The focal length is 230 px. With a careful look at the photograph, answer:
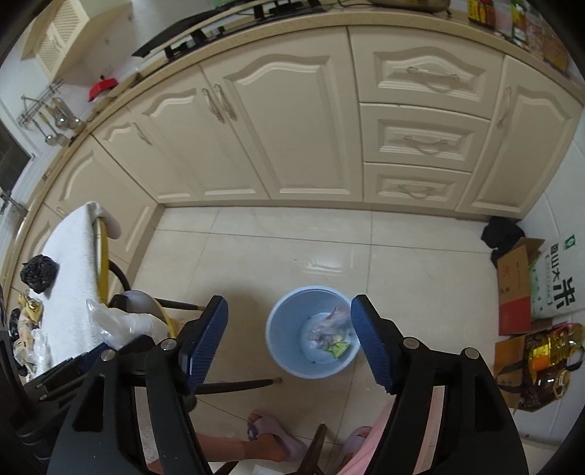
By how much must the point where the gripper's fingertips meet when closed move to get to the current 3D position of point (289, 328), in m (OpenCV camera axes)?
(0.004, 0.242, 0.546)

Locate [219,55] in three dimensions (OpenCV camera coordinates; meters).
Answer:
(-0.177, -0.481, 0.425)

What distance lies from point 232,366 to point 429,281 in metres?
0.835

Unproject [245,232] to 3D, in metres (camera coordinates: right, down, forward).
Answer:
(-0.199, -0.034, 1.062)

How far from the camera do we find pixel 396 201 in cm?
81.7

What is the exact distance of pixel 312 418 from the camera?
24.02 inches

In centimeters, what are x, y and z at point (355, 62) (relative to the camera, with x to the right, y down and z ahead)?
(15.8, -41.5, 39.1)

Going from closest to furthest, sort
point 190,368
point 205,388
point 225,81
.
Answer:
1. point 190,368
2. point 205,388
3. point 225,81

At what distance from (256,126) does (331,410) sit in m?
0.982

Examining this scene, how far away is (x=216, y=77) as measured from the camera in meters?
0.493

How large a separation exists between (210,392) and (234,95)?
2.613 ft

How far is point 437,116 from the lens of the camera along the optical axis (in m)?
0.441

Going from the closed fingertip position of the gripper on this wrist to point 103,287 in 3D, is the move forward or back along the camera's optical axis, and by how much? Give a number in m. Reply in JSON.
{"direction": "forward", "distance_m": 0.067}

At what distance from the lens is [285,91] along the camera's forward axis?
51.3cm

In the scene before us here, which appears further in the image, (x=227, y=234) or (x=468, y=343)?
(x=227, y=234)

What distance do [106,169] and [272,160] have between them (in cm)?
91.8

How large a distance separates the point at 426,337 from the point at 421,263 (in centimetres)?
28.8

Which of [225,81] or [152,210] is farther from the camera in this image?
[152,210]

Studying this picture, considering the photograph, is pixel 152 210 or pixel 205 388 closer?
pixel 205 388

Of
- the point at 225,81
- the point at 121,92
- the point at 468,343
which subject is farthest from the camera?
the point at 121,92

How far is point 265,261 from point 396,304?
1.835 feet

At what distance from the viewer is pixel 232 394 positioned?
718 mm

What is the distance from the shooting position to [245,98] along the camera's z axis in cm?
55.5

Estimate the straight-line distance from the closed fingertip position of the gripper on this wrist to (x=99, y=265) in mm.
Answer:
248

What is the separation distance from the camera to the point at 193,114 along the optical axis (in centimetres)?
62.7

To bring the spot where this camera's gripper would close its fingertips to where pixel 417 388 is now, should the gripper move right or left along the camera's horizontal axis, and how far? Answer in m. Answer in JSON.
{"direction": "right", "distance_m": 0.039}

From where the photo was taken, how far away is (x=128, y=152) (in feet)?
2.786
